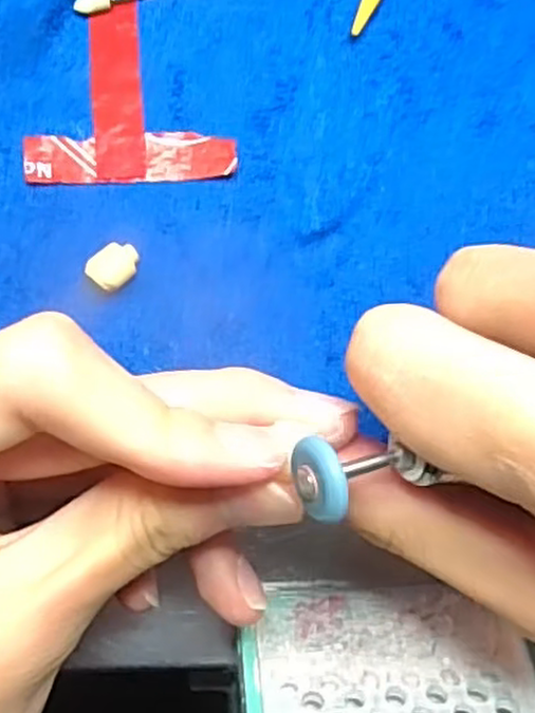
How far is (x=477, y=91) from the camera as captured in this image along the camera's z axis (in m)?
0.231

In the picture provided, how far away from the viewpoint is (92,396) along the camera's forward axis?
0.395 feet

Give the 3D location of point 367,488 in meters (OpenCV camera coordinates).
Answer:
(0.018, 0.024, 0.143)

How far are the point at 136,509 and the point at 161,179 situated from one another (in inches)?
4.29

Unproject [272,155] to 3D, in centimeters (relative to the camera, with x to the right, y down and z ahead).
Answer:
(0.1, -5.7, 22.1)

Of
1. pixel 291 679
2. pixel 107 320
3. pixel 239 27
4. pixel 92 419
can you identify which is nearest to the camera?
pixel 92 419

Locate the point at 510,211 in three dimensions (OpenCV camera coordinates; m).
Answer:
(0.069, -0.041, 0.224)

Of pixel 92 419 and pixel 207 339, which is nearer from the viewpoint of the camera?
pixel 92 419

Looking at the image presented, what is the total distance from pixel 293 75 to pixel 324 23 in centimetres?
1.9

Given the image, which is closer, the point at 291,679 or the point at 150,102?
the point at 291,679

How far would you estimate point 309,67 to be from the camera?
0.226m

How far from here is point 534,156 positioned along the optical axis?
22.8 cm

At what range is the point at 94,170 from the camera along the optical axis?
0.213m

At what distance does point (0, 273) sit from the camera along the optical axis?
0.678ft

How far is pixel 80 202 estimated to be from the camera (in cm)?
21.3

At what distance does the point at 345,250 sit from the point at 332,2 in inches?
3.02

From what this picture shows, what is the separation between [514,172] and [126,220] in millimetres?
112

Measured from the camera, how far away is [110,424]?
0.121 meters

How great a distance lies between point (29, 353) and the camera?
0.118 metres

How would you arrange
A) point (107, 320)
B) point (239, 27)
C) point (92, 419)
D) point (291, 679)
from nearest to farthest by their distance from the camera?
1. point (92, 419)
2. point (291, 679)
3. point (107, 320)
4. point (239, 27)

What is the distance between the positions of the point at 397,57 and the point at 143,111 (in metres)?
0.077

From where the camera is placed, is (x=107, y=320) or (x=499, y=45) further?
(x=499, y=45)

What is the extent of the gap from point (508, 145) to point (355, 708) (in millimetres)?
159
